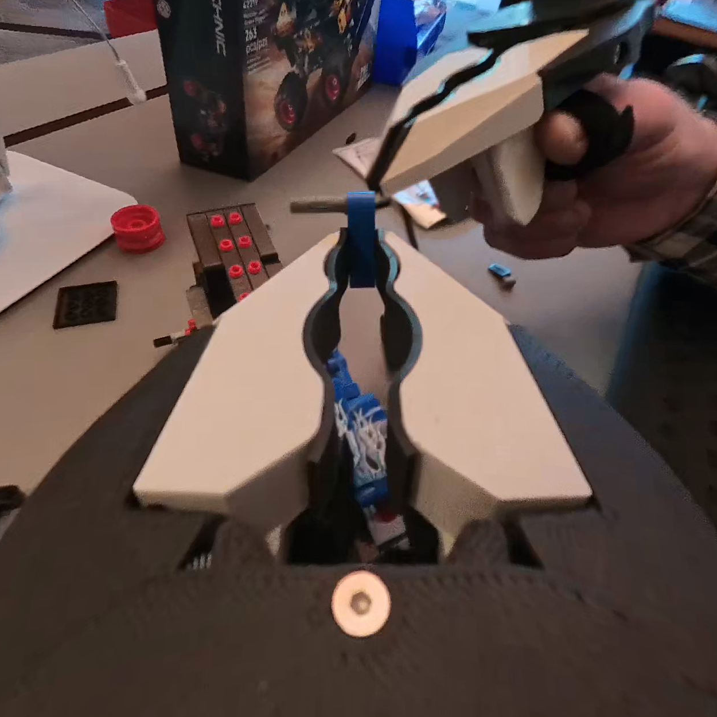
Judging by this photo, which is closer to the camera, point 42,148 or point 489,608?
point 489,608

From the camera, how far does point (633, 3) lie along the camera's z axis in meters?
0.163

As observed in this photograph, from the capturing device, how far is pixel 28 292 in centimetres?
28.0

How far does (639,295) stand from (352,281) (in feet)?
0.910

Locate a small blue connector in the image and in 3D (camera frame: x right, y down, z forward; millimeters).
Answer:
[361, 221], at (1, -41, 129)

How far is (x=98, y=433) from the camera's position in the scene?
7.6 centimetres

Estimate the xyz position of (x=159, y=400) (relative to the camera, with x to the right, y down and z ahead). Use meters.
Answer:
(-0.034, 0.006, 0.081)

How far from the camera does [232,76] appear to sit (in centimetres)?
30.9

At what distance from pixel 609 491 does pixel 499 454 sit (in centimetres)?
1.5

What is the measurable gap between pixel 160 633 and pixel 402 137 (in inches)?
5.36

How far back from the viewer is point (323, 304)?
0.101m

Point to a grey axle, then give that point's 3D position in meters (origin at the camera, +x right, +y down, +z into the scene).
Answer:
(320,206), at (-0.012, -0.048, 0.135)

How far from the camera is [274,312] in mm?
98

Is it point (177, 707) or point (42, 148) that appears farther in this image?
point (42, 148)

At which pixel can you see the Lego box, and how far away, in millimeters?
(279,19), 312 millimeters

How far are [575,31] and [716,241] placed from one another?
0.522 ft

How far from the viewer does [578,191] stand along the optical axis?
8.58 inches

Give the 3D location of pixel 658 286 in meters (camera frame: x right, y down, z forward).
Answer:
(0.214, -0.054, 0.321)

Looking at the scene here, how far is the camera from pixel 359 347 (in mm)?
286
